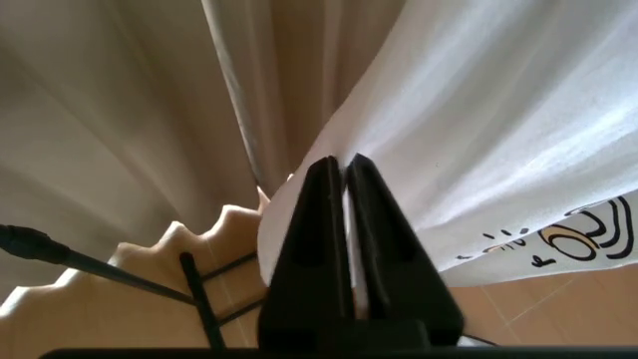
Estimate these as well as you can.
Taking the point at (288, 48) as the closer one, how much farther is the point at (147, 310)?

Approximately 40.5 cm.

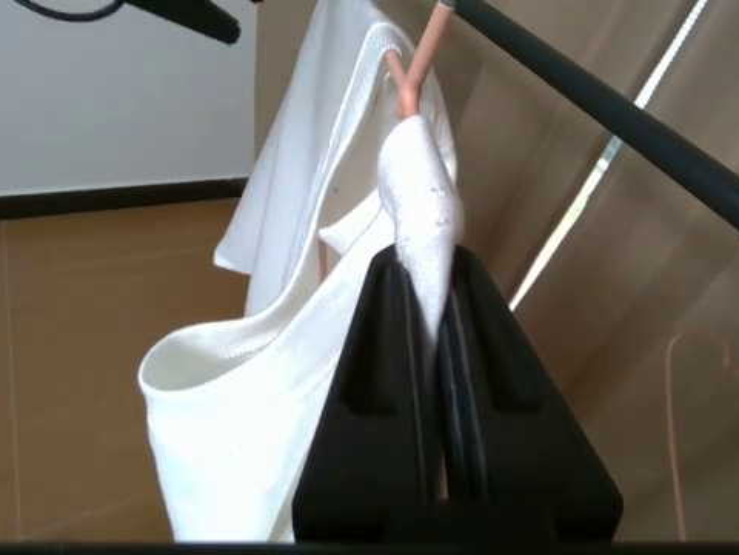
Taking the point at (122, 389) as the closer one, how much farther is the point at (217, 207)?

Approximately 66.3 cm.

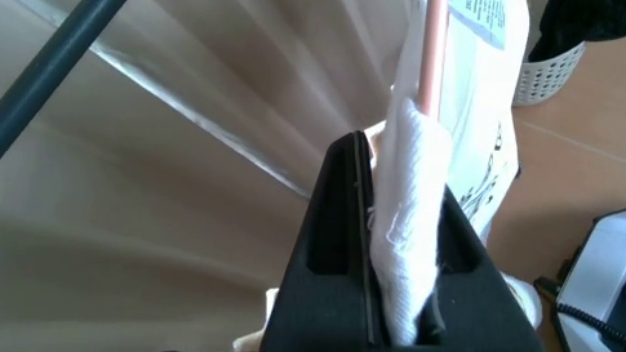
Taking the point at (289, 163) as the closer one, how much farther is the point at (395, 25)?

Approximately 19.6 cm.

